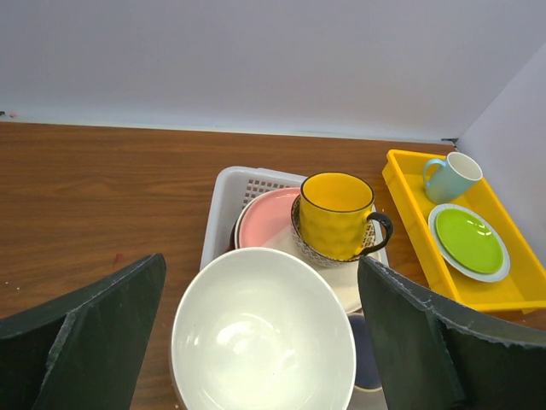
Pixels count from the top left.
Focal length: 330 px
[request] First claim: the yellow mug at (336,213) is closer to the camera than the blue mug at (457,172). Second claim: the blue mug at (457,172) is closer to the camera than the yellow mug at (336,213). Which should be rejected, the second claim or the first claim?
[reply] the second claim
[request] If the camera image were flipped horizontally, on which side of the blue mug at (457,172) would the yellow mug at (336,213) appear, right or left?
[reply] right
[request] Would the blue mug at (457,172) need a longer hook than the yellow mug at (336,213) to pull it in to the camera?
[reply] yes
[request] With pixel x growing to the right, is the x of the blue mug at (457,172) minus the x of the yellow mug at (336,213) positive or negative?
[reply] positive
